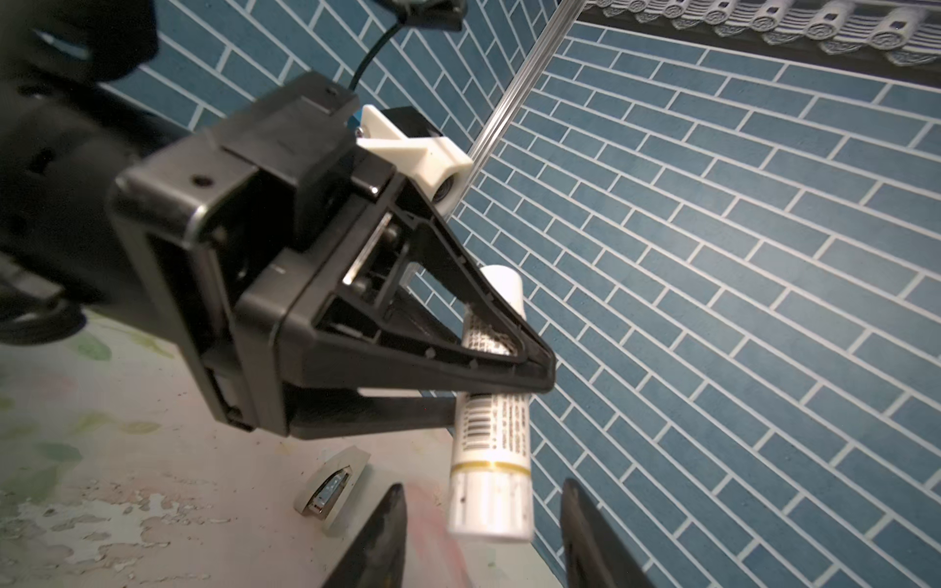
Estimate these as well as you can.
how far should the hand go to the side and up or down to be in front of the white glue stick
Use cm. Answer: right: 0.5; up: 0.6
